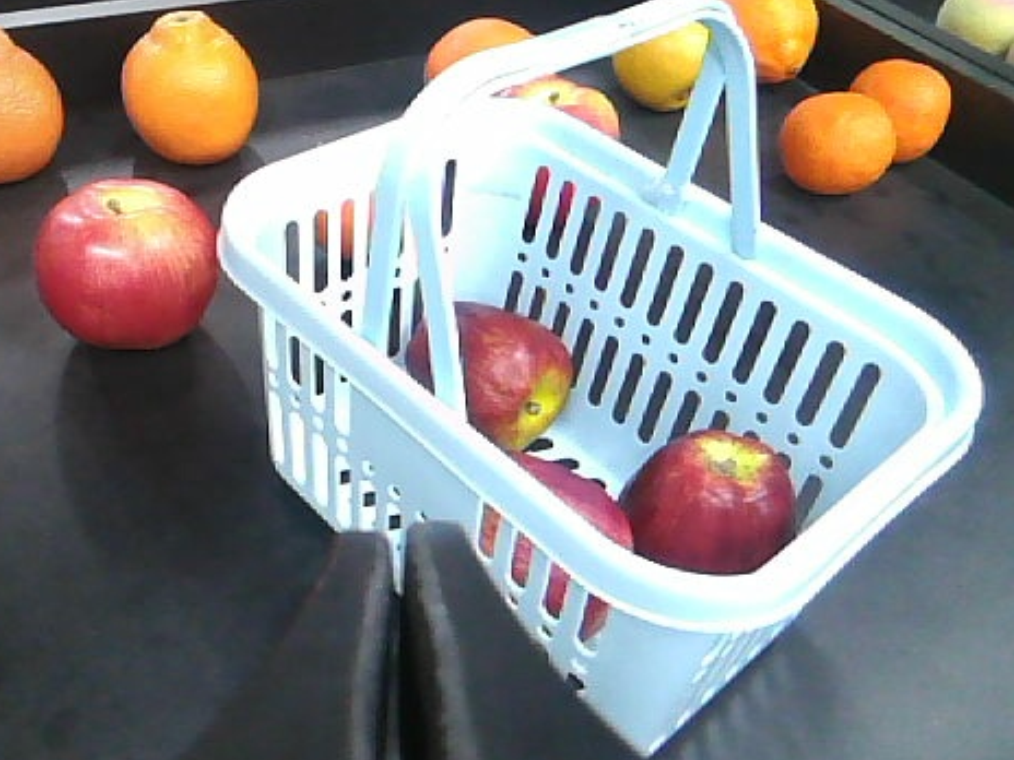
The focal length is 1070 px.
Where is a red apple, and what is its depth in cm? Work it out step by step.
Pixel: (125, 250)
Opposite edges: (126, 180), (126, 348)
Span in pixels = 348 - 180 = 168 px
Real span: about 9.1 cm
Depth = focal length * real span / span in pixels = 1070 * 9.1 / 168 = 58.0 cm
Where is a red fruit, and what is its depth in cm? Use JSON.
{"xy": [519, 365], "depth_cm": 51.4}
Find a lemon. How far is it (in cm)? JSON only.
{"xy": [658, 70], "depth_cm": 82.4}
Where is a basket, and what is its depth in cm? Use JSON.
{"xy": [484, 199], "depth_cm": 55.2}
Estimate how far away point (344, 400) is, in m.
0.432
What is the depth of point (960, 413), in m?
0.386
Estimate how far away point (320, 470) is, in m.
0.477
